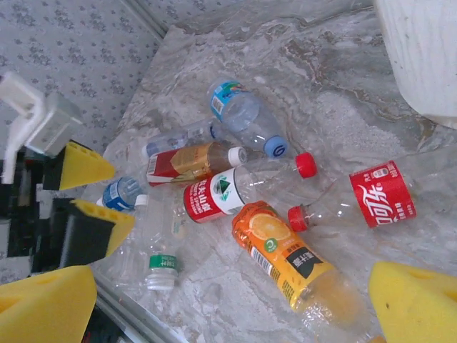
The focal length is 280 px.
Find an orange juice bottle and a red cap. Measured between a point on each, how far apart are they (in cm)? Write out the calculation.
Orange juice bottle: pixel (318, 292), depth ≈ 27.3 cm
Red cap: pixel (307, 167), depth ≈ 34.7 cm
Difference in the image plane ≈ 12.5 cm
Depth difference = 34.7 − 27.3 = 7.4 cm
Distance = √(difference in the image plane² + depth difference²) = √(12.5² + 7.4²) = 14.5 cm
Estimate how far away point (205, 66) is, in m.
0.65
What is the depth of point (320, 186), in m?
0.37
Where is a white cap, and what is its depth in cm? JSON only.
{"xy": [237, 153], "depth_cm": 41.9}
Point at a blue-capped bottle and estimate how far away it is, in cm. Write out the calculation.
Pixel: (241, 111)
Edges: (232, 134), (264, 103)
Size in pixels = √((264 − 232)² + (134 − 103)²) = 45 px
True size ≈ 7.1 cm
Depth = focal length × true size ÷ size in pixels = 280 × 7.1 ÷ 45 = 44.2 cm
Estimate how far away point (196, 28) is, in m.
0.76
